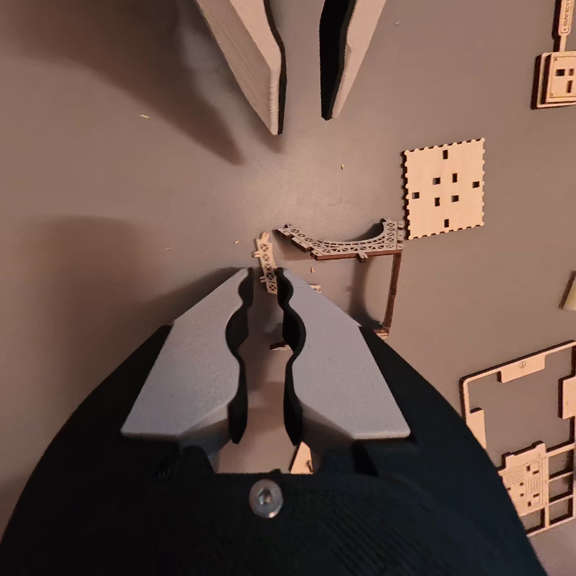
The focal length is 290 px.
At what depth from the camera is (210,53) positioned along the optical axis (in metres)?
0.131

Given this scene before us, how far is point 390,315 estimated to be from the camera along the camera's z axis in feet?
0.485

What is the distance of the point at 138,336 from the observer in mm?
147

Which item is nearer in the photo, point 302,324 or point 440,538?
point 440,538

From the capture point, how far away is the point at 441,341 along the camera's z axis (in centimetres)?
19.2

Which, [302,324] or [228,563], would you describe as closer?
[228,563]

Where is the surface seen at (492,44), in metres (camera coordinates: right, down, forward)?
(0.103, -0.123, 0.160)

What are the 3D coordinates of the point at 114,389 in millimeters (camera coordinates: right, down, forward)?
(-44, 26, 69)

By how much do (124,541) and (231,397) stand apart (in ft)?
0.106

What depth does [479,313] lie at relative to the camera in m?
0.194

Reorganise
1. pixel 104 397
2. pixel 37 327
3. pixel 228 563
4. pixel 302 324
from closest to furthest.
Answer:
pixel 228 563 → pixel 104 397 → pixel 302 324 → pixel 37 327

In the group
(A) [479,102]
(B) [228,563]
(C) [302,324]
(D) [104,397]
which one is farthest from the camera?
(A) [479,102]

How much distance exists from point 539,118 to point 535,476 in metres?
0.250

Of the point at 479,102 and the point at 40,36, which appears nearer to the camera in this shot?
the point at 40,36

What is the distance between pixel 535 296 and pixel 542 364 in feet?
0.163

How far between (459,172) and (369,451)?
16.3 centimetres

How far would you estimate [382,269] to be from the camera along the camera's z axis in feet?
0.565

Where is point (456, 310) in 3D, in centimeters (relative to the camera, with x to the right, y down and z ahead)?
(10.3, 1.5, 18.9)

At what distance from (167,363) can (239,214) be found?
9.2 cm

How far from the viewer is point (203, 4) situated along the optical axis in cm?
7.4

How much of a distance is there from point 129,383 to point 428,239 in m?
0.168

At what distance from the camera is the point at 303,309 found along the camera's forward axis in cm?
10.3

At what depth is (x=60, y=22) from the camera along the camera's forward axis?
11.5 centimetres
